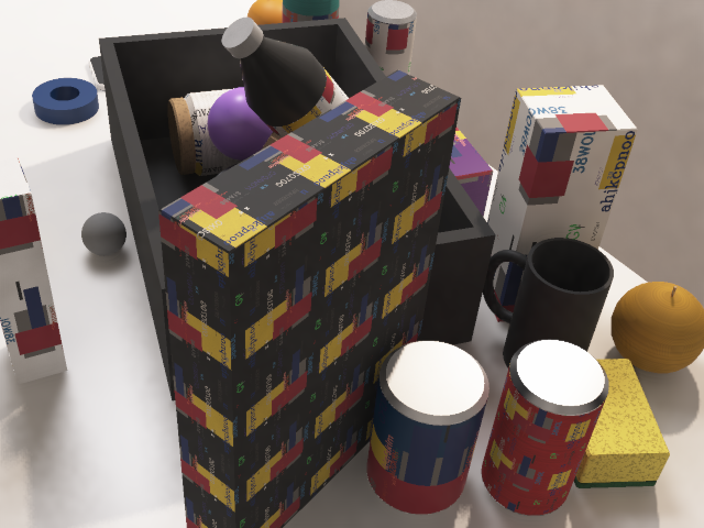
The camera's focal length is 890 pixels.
distance camera to the ball at x=103, y=233	80.1 cm
depth at the box at x=25, y=283	64.7 cm
camera depth of the point at x=399, y=32	94.8 cm
the point at x=516, y=508 depth value	64.1 cm
Euclidean distance the ball at x=103, y=233 to the box at x=25, y=283	16.0 cm
less depth (the point at x=117, y=219 vs the point at x=587, y=374)	the point at x=587, y=374
the point at x=381, y=17 minus the point at x=460, y=449 depth	34.7 cm
range the point at x=117, y=219 to the point at x=399, y=32	36.1 cm
